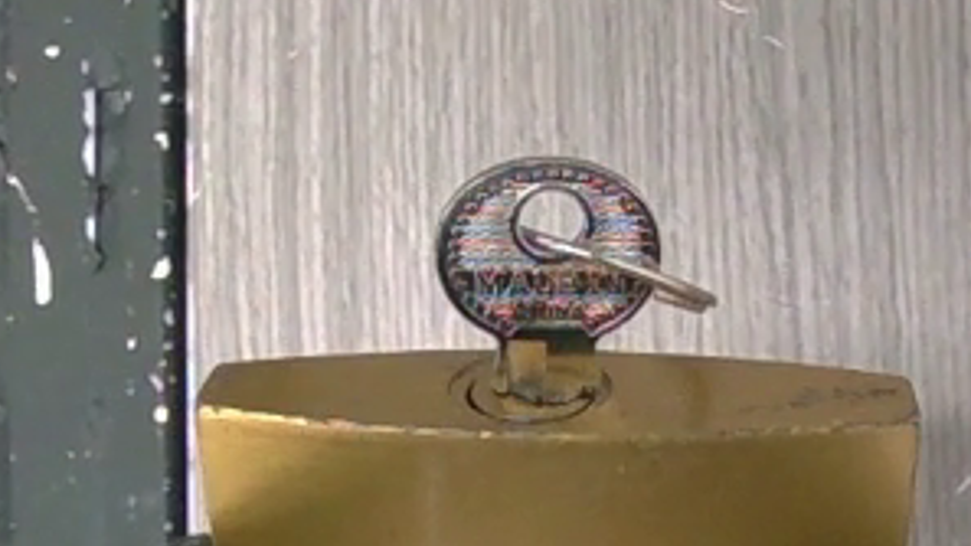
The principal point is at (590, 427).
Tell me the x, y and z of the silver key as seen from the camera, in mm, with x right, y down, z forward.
(-5, -14, 126)

